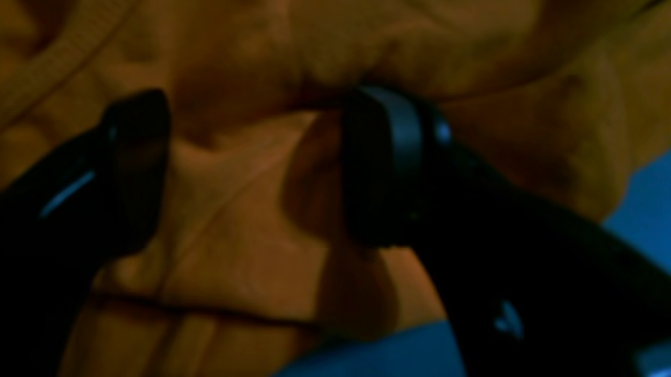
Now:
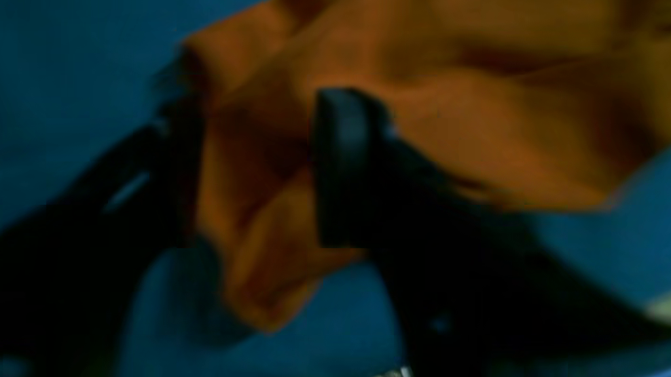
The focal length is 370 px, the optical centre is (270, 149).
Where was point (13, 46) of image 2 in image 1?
out of view
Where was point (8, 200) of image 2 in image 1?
out of view
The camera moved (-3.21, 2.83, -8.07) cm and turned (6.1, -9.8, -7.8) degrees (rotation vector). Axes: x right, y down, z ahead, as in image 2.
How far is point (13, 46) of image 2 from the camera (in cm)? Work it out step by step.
In image 1: out of view, so can't triangulate
Estimated depth ~ 22.9 cm
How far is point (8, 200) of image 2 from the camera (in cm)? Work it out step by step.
In image 1: out of view, so can't triangulate
Estimated depth ~ 22.6 cm
